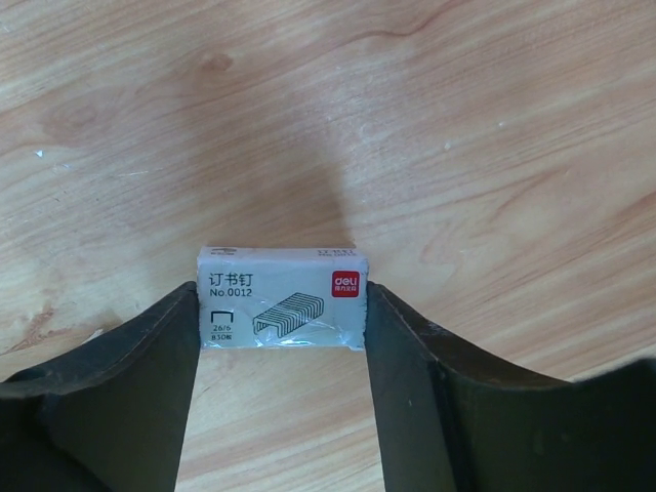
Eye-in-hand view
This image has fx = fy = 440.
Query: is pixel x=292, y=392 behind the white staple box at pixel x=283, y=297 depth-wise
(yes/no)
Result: yes
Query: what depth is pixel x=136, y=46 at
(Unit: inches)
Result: 5 in
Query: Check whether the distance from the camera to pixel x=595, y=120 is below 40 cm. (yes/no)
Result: yes
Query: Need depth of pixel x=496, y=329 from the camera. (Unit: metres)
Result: 0.17 m
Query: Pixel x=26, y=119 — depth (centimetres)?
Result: 13 cm
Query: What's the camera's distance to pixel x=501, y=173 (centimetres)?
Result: 16 cm
